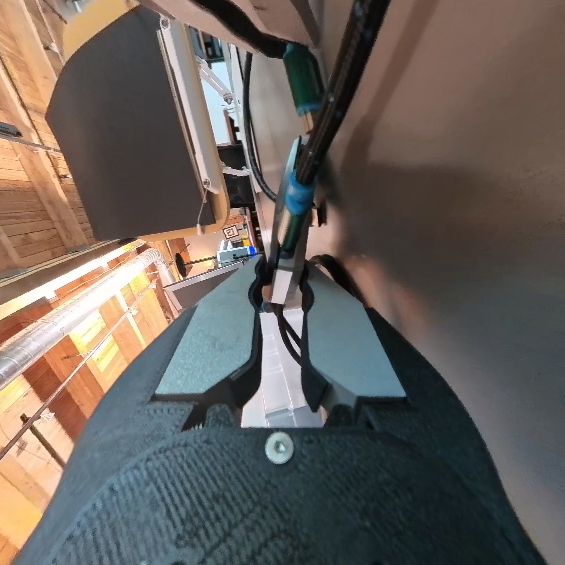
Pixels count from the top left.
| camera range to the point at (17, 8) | 3494 mm |
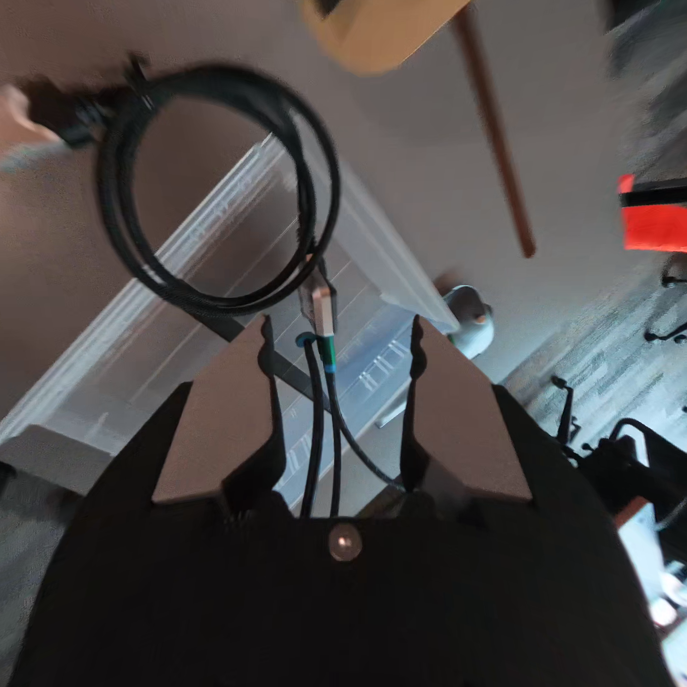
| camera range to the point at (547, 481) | 64 mm |
